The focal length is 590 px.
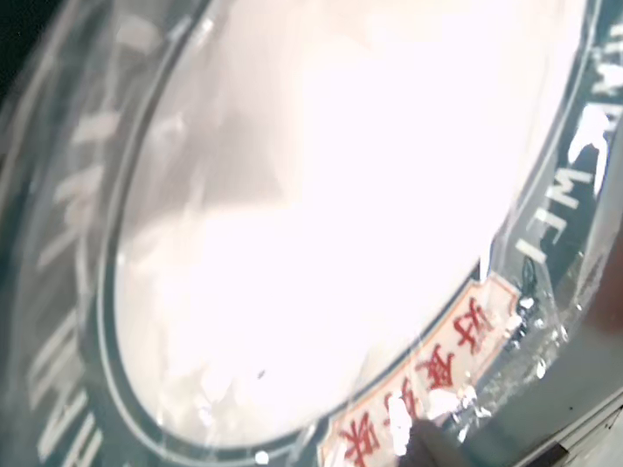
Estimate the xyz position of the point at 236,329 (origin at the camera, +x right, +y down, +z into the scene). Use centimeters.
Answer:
(-1.7, 1.8, 12.8)

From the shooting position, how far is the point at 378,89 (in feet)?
0.378

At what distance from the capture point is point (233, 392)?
13.8 centimetres

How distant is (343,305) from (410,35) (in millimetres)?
66

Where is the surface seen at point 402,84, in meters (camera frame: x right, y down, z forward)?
(0.017, -0.029, 0.119)

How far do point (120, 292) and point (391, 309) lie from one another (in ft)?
0.297

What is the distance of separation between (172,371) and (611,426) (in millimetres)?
691

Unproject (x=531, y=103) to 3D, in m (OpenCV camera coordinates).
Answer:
(0.057, -0.033, 0.165)

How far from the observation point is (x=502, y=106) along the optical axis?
15.6cm

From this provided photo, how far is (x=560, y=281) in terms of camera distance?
0.222 meters

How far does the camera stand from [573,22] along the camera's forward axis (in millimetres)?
153

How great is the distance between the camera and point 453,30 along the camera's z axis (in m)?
0.122

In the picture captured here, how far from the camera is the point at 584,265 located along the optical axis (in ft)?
0.740

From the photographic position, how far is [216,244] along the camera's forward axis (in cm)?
11.0

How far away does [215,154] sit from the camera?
0.320 ft

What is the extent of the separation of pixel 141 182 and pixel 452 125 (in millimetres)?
80

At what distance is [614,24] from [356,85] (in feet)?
0.304

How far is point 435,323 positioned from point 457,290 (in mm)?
11
